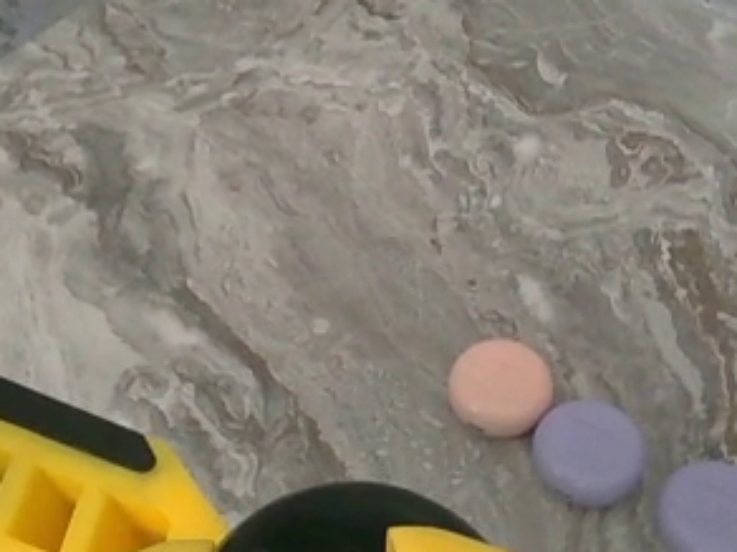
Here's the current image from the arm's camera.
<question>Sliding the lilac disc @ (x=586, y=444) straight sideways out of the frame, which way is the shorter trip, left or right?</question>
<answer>right</answer>
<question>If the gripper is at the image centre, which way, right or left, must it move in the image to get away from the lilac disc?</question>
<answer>left</answer>
